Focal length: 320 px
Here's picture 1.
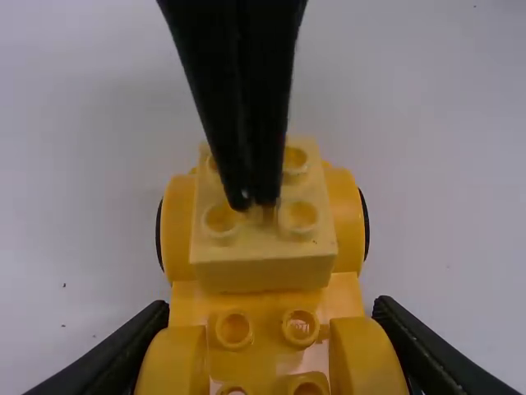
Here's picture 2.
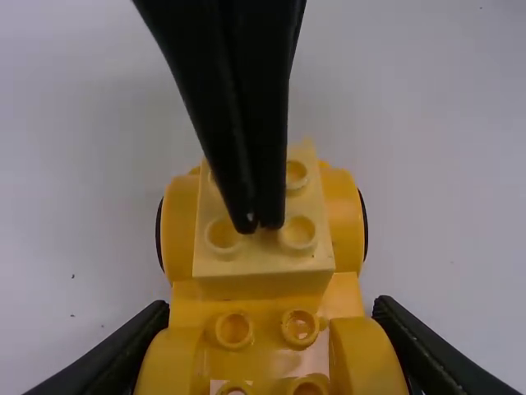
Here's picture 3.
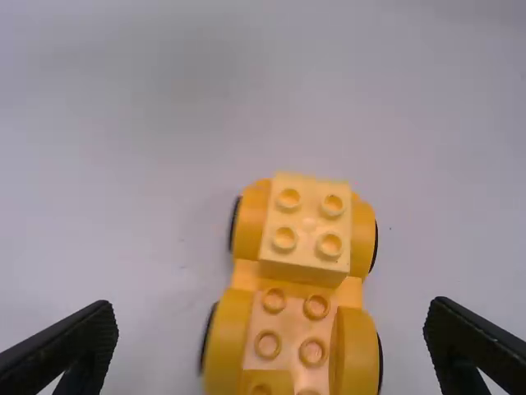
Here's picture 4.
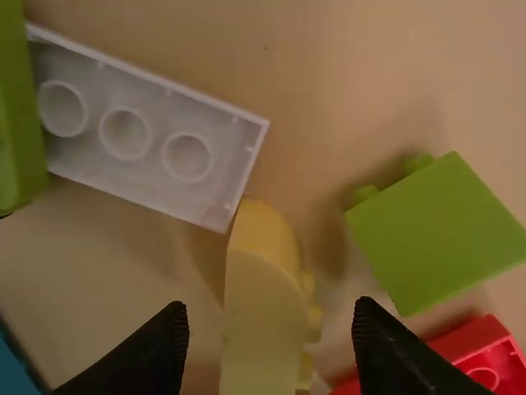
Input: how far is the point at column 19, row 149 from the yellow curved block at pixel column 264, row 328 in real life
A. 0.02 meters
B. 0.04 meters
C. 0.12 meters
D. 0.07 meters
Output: D.
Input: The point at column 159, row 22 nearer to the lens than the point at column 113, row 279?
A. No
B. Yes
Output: B.
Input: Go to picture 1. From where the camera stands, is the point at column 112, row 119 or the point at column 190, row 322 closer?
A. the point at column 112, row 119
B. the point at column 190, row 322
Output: B.
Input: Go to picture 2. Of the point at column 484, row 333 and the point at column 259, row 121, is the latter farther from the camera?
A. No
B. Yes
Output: A.
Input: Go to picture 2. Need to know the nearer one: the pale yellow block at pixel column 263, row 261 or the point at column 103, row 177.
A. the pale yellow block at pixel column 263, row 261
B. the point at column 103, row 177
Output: A.
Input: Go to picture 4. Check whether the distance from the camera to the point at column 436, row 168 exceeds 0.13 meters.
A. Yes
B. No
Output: B.
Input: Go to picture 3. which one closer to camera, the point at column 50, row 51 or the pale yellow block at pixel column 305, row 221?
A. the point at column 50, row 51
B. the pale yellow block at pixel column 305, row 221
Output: B.
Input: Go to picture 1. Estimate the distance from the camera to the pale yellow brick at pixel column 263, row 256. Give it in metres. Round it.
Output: 0.07 meters
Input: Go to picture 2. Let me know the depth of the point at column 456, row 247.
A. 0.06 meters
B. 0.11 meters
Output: B.
